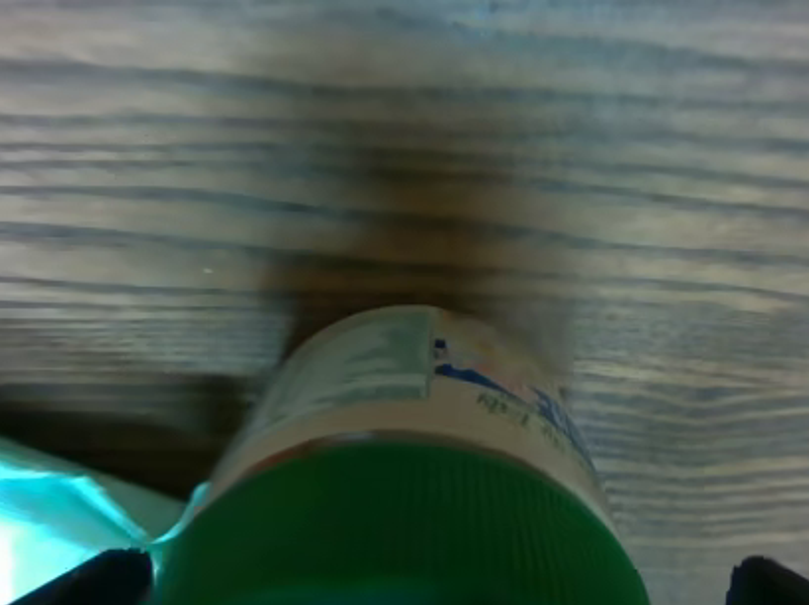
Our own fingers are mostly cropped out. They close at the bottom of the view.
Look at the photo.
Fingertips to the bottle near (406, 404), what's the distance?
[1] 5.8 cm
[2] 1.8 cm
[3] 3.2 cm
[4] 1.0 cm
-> 3
